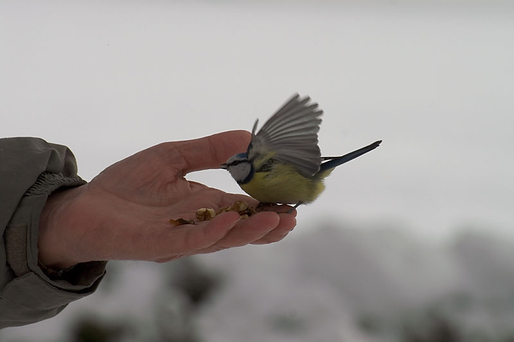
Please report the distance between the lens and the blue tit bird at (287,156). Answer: 54.5 cm
